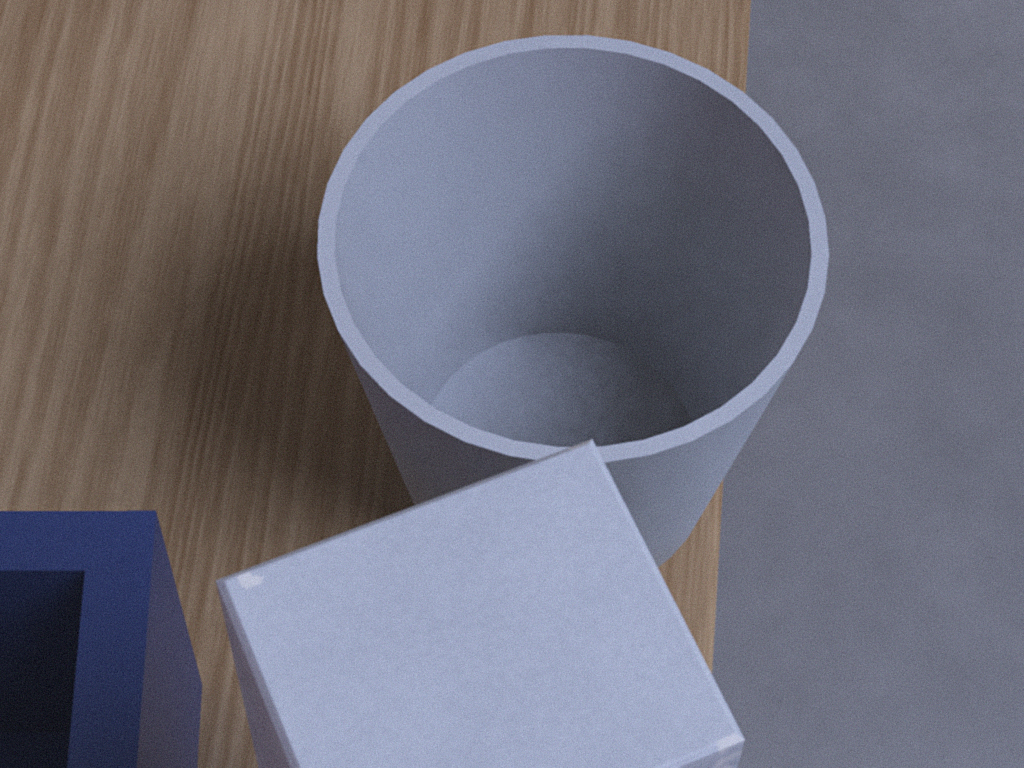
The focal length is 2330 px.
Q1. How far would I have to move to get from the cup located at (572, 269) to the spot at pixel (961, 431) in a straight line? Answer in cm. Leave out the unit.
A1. 93.8

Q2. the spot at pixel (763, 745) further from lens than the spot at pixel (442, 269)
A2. yes

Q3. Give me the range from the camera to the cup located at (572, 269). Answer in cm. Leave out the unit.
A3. 47.3

